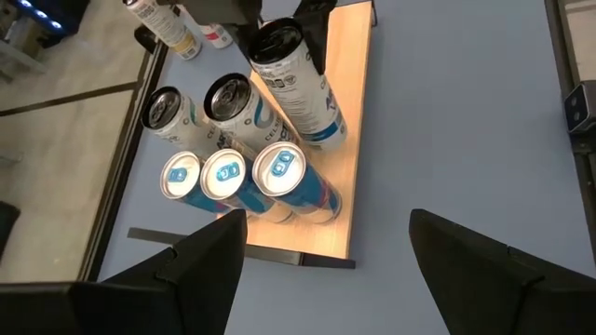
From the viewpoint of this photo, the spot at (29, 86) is 277 cm away.
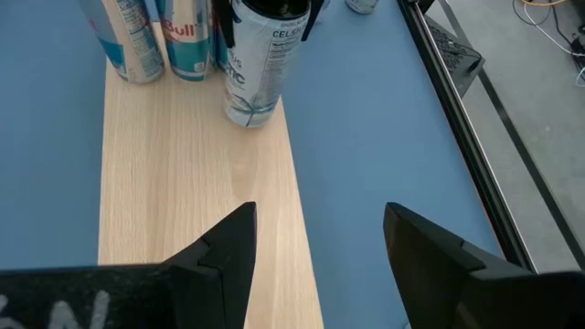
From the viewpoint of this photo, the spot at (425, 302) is 8 cm away.
